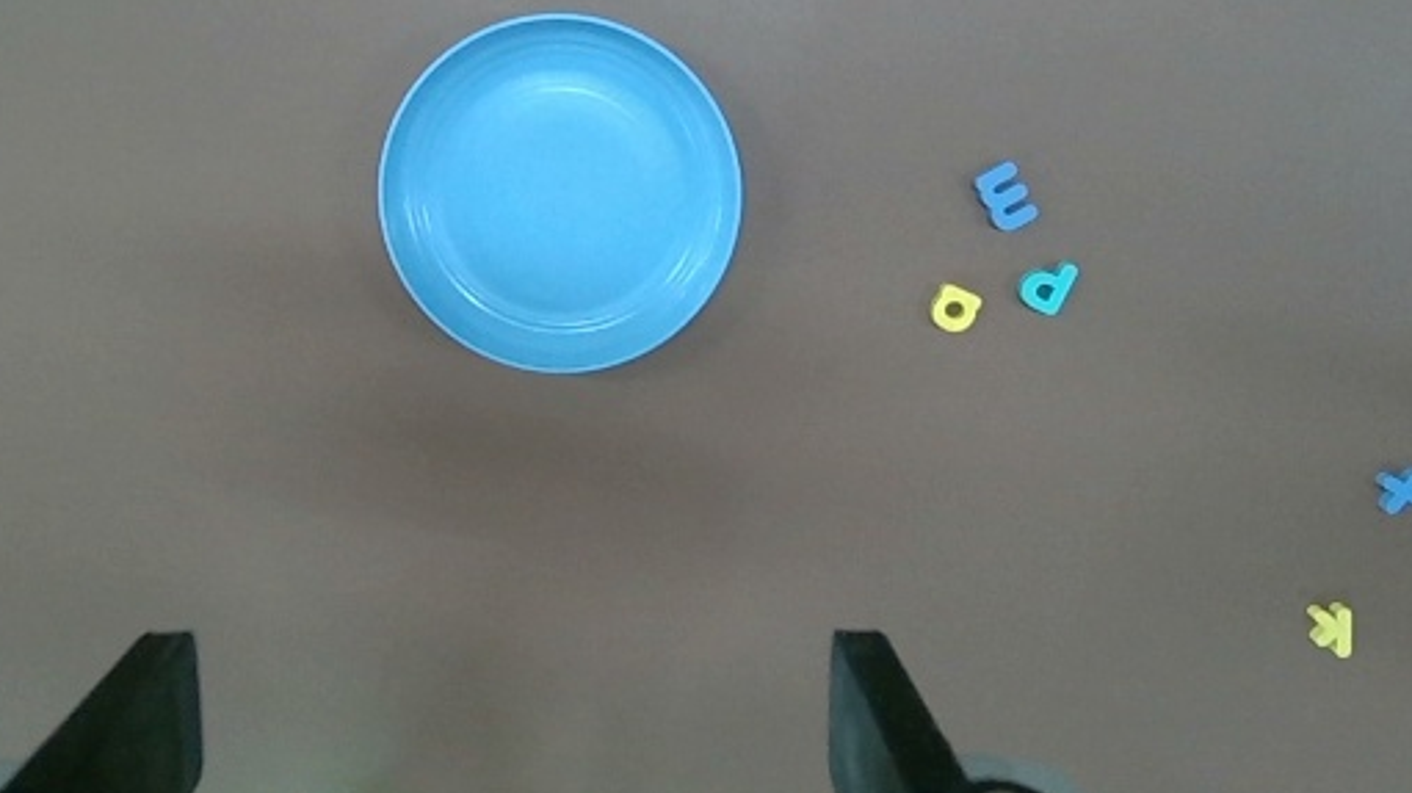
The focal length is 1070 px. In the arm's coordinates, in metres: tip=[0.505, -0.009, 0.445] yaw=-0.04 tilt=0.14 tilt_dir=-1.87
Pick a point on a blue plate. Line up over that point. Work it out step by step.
Blue plate: at (562, 180)
Where the gripper would land: (596, 182)
Error right in the image ≈ -0.019 m
Error up in the image ≈ 0.001 m
Image right, in the arm's axes = (cos(yaw), sin(yaw)) = (cos(-0.04), sin(-0.04)) = (0.999, -0.040)
Image up, in the arm's axes = (-sin(yaw), cos(yaw)) = (0.040, 0.999)
Move = error right · image right + error up · image up = -0.019 · (0.999, -0.040) + 0.001 · (0.040, 0.999) = (-0.019, 0.002) m
New position = tip + move = (0.505, -0.009) + (-0.019, 0.002) = (0.486, -0.007) m
Length of the move = √((-0.019)² + 0.002²) = 0.019 m
Lined up before moving (within 0.02 m)? 0.019 < 0.02, so yes
